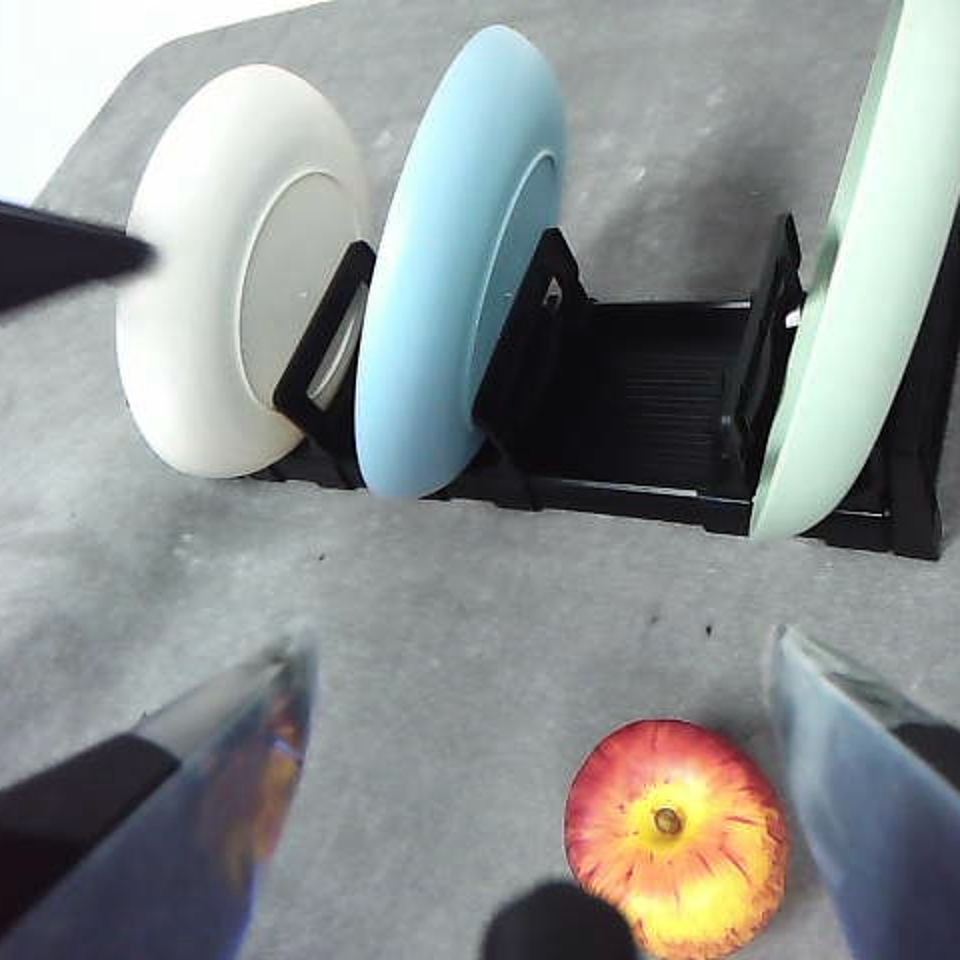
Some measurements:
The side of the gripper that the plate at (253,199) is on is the left.
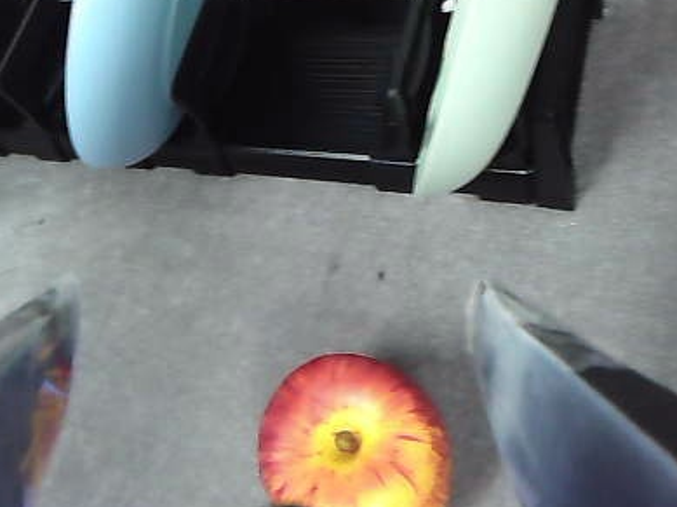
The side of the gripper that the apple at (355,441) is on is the right.
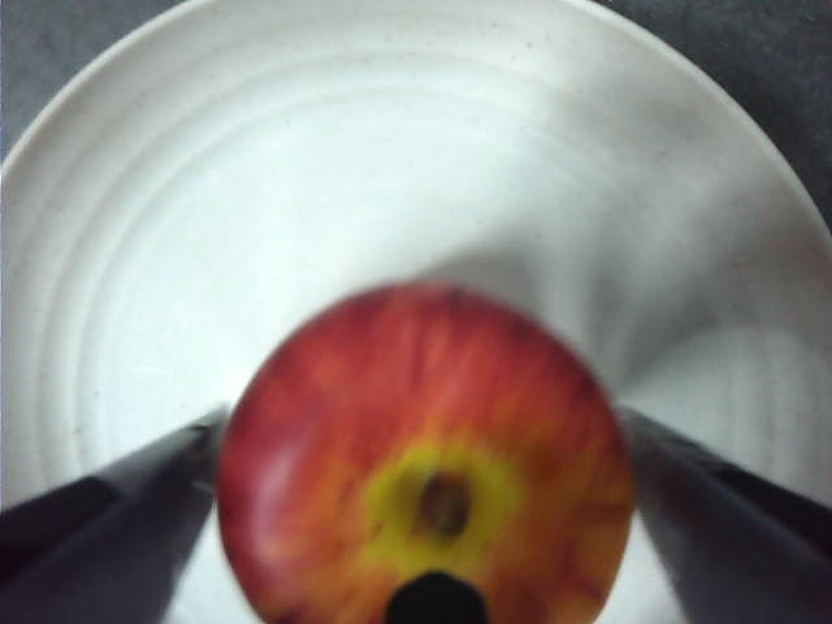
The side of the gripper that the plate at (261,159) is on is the left.
